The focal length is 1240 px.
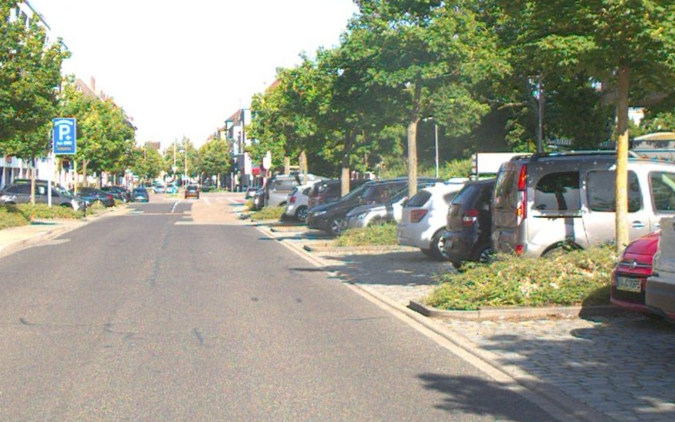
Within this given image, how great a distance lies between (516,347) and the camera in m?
11.4

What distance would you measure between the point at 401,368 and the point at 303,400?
1.72 m

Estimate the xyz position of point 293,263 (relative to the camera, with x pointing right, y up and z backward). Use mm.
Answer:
(-821, -937, -23116)

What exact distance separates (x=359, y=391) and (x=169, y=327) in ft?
15.3

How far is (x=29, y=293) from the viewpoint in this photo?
16.9 metres

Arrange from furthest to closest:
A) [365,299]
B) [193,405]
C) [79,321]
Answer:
[365,299] → [79,321] → [193,405]

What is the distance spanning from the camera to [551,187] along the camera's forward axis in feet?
56.7

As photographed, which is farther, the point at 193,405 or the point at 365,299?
the point at 365,299

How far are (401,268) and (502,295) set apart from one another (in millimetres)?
7101

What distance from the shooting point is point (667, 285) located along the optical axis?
10.8 meters

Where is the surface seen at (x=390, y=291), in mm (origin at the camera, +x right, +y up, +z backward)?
(724, -1074, -17443)

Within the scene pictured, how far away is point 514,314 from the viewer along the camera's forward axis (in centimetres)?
1411

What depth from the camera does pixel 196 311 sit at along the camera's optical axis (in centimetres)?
1446

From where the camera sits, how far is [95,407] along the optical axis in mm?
8285

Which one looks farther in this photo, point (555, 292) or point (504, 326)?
point (555, 292)

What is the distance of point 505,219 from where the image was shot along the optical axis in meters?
17.9

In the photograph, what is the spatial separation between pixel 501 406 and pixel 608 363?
6.76ft

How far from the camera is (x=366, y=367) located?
33.5 feet

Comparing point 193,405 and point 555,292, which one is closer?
point 193,405

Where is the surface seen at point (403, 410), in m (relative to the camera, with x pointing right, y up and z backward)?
(0.44, -1.27, -8.40)

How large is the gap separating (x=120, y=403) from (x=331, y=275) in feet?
40.5

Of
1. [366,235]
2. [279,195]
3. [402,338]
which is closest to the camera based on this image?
[402,338]

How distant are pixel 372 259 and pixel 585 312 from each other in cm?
991
